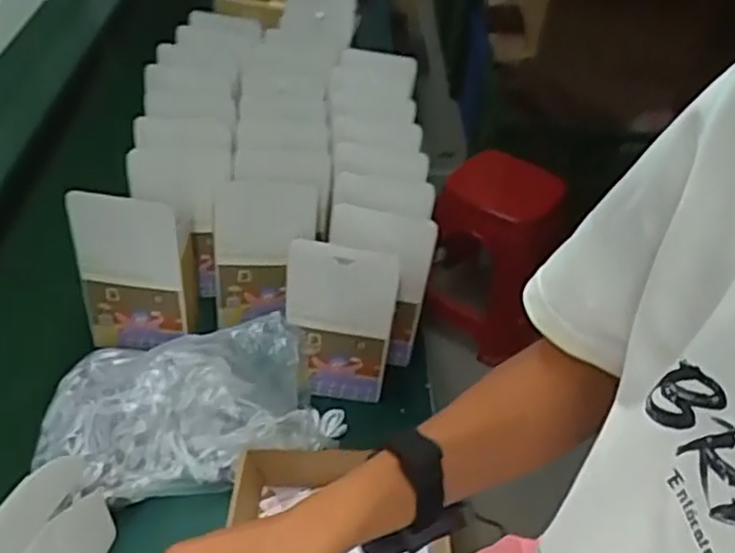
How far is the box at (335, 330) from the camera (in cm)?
82.9
